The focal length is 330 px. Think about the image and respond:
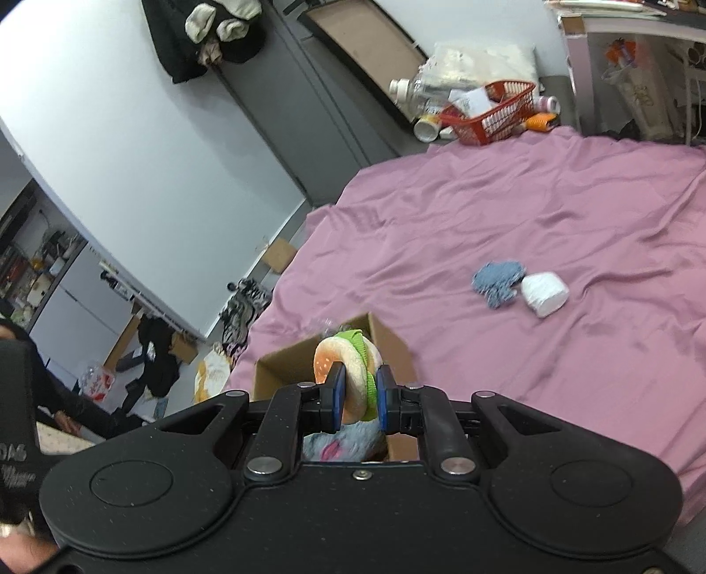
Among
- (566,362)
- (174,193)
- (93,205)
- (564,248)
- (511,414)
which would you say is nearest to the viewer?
(511,414)

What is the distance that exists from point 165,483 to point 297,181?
177.7 centimetres

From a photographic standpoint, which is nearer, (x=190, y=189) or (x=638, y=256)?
(x=638, y=256)

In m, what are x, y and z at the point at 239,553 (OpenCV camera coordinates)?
(-0.018, 0.038, 0.034)

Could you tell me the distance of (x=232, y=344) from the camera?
111.3cm

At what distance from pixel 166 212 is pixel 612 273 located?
4.723 ft

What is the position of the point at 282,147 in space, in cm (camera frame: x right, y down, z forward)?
(-39.5, -71.9, 151.4)

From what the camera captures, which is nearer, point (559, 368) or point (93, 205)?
point (559, 368)

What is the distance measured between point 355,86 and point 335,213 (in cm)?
35.4

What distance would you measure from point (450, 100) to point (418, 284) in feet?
1.521

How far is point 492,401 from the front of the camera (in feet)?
0.281

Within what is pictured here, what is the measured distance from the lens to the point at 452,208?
1.583 ft

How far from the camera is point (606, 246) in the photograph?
0.293 m

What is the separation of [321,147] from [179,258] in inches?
31.68

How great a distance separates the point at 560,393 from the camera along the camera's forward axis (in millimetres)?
246

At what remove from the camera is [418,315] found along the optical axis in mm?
399

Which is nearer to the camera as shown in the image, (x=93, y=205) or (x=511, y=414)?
(x=511, y=414)

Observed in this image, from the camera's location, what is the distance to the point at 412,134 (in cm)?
76.5

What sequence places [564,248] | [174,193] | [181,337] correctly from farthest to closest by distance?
1. [181,337]
2. [174,193]
3. [564,248]

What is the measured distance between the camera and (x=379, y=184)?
623 millimetres

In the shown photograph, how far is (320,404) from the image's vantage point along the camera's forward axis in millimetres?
99

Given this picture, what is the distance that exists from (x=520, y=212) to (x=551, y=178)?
0.280 ft

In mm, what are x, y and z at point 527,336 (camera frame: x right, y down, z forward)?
(167, 46, 301)
